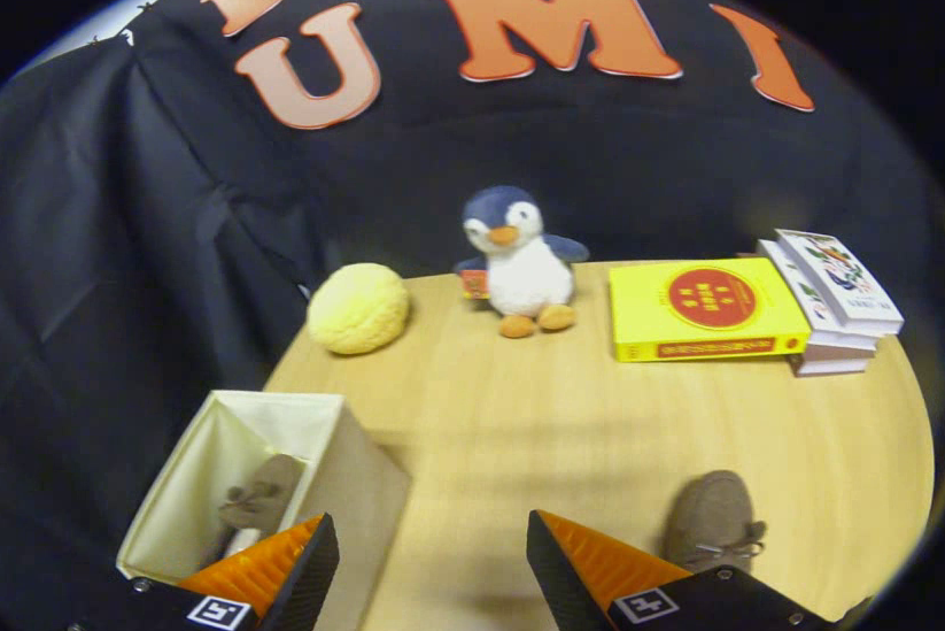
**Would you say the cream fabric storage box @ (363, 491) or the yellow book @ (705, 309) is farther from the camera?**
It's the yellow book.

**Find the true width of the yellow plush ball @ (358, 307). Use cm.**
Roughly 15.4 centimeters.

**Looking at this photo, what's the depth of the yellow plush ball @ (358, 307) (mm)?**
Approximately 530 millimeters.

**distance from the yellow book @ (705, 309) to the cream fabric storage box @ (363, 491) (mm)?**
approx 466 millimeters

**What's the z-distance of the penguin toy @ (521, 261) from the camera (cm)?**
It's about 46.9 centimeters away.

